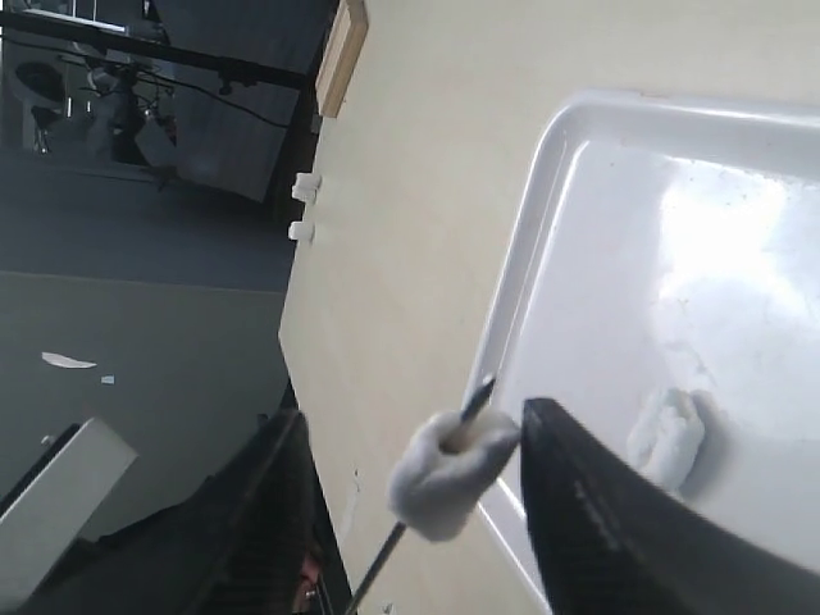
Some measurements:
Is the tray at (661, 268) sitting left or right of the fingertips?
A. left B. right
B.
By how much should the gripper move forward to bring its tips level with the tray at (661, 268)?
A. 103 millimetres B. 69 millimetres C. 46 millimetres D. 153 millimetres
A.
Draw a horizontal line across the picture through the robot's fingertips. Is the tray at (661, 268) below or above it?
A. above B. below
A.
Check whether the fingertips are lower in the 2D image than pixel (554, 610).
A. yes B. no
B.
